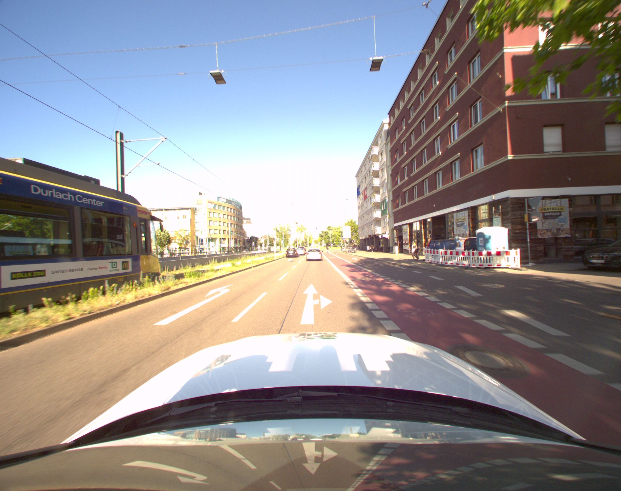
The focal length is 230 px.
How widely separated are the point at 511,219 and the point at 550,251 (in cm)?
350

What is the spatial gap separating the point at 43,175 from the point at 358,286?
9123mm

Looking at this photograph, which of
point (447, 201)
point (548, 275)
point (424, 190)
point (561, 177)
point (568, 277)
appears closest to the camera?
point (568, 277)

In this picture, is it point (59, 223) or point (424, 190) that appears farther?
point (424, 190)

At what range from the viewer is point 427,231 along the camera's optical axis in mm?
24853

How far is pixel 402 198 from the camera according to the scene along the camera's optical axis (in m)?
30.6

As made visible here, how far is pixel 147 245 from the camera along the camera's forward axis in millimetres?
8837

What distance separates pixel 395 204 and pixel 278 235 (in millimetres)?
17236

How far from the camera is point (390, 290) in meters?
7.87

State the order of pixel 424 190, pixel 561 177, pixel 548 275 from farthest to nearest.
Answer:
pixel 424 190 > pixel 561 177 > pixel 548 275

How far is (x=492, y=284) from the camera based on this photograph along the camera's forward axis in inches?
328

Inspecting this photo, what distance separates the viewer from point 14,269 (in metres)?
4.57

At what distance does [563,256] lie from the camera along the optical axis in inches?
529

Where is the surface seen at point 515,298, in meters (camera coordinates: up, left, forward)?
(-1.46, -5.45, 6.29)

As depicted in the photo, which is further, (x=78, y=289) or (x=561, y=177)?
(x=561, y=177)

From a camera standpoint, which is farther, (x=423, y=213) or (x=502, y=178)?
(x=423, y=213)

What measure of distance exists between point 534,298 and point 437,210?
17.0 metres

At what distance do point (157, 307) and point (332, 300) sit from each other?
4509mm

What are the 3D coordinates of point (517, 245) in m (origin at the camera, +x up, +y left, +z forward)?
(-0.09, -11.67, 13.39)

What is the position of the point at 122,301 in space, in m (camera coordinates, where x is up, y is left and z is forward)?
(-1.45, 4.93, 5.96)

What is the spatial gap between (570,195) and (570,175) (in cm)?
113

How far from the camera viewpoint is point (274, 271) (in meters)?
14.3

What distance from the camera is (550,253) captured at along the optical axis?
1418 centimetres
